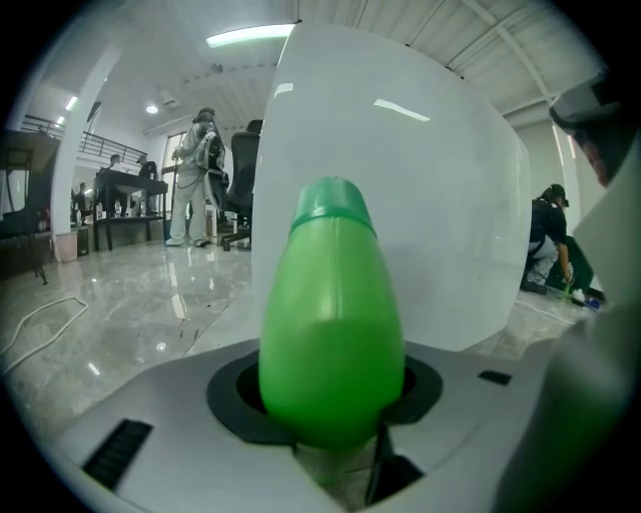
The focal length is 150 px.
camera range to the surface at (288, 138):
143 mm
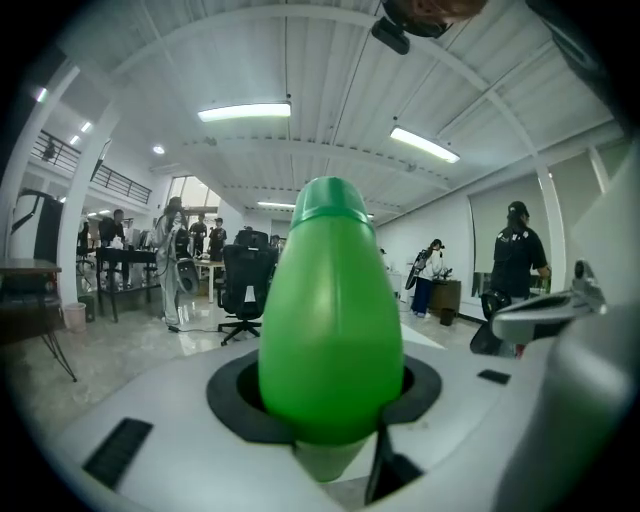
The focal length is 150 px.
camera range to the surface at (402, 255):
4353 mm
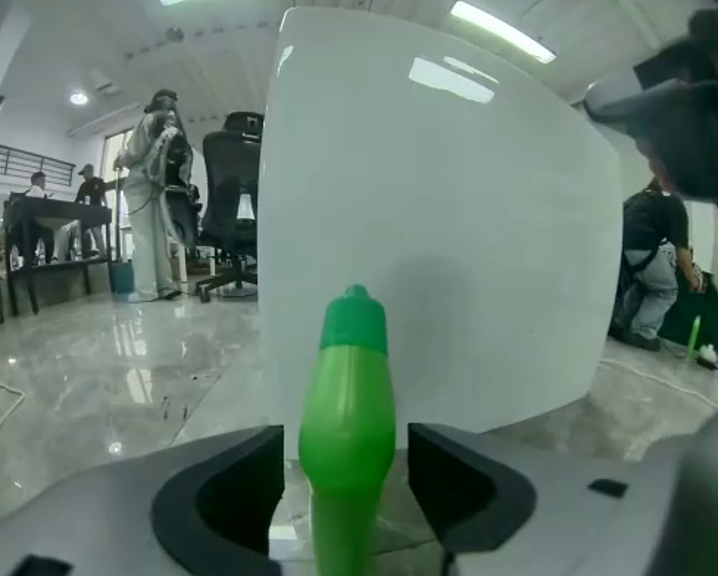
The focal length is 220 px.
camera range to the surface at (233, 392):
357 mm
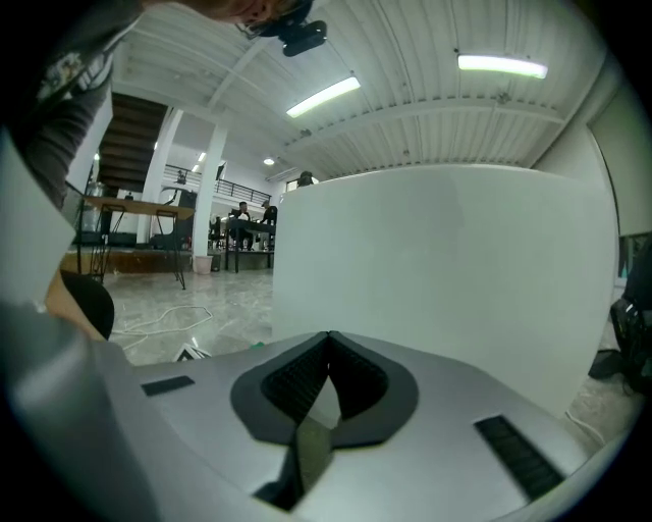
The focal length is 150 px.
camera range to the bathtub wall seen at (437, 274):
187 mm
